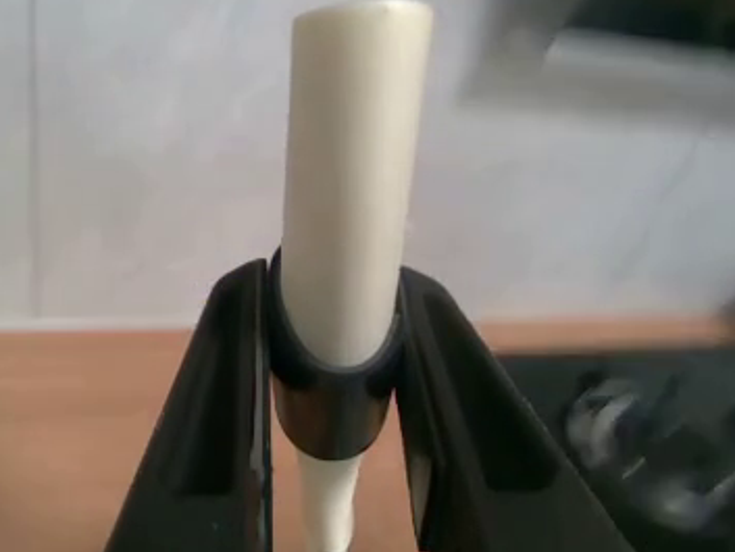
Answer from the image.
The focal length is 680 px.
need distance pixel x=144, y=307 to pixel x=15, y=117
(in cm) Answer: about 25.5 centimetres
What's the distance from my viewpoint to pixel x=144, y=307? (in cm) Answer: about 75.0 centimetres
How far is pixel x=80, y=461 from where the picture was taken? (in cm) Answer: about 54.9 centimetres
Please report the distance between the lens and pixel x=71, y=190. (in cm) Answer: about 64.0 centimetres
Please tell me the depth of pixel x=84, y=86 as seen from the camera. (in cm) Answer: about 58.6 centimetres
